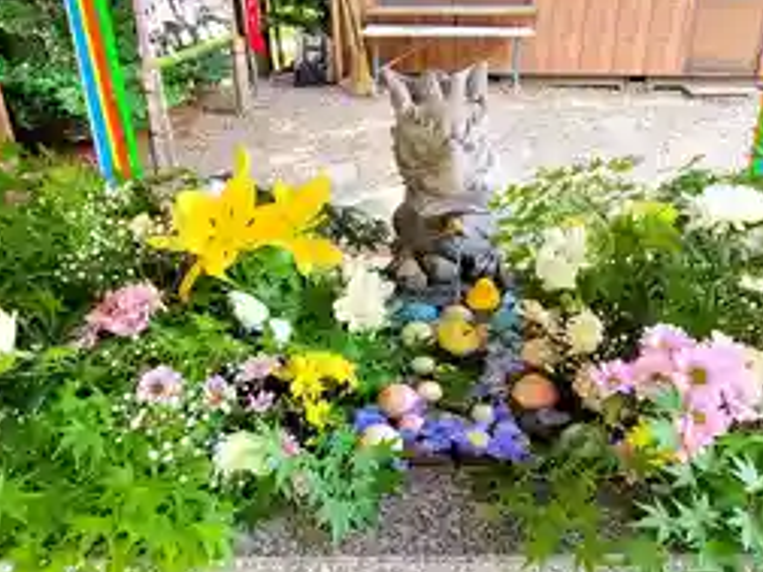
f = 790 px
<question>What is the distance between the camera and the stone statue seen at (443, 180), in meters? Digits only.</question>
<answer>1.576</answer>
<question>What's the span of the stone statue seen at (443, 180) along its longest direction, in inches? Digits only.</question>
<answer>17.6</answer>
